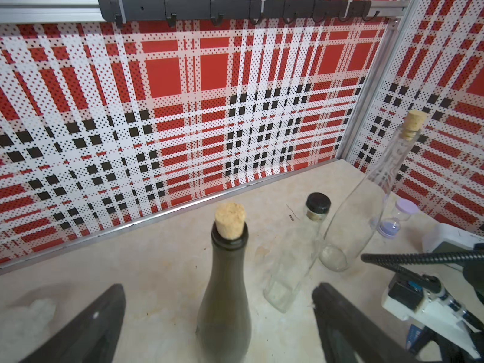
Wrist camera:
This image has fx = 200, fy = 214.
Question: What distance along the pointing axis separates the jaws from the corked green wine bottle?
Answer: Still 2.4in.

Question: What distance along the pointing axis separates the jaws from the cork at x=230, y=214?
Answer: Still 2.2in.

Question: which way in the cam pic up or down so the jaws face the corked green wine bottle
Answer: Down in the wrist-cam view.

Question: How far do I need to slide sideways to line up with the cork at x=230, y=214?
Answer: For the cork at x=230, y=214: 0.3in right.

